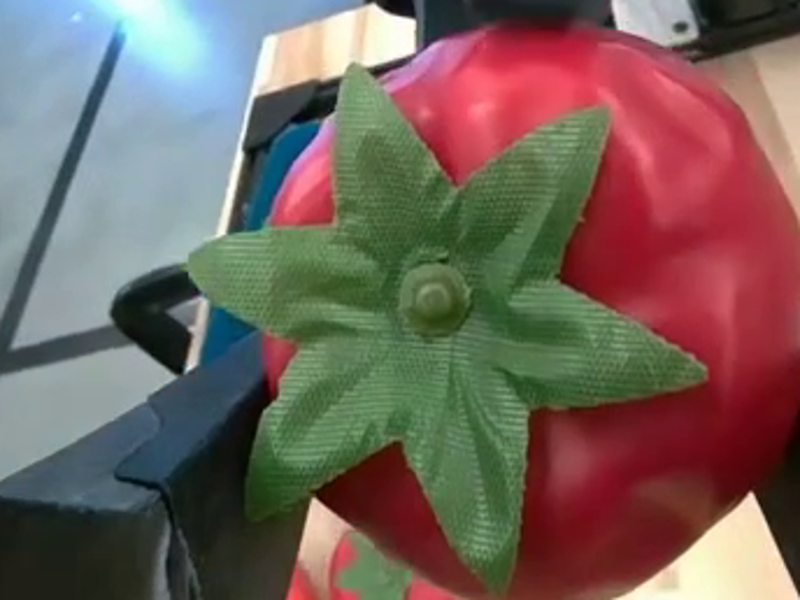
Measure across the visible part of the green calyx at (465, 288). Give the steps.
Real size ≈ 5.1 cm
Edge pixels: (251, 514), (606, 142)
Apparent size = √((606 − 251)² + (514 − 142)²) = 514 px
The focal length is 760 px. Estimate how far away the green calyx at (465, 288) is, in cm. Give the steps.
Distance = focal length × real size ÷ apparent size = 760 × 5.1 ÷ 514 = 7.5 cm
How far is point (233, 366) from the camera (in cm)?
8.4
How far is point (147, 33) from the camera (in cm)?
268.9
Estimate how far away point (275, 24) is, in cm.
241.1
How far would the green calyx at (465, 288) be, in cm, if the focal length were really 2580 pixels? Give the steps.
Distance = focal length × real size ÷ apparent size = 2580 × 5.1 ÷ 514 = 25.6 cm
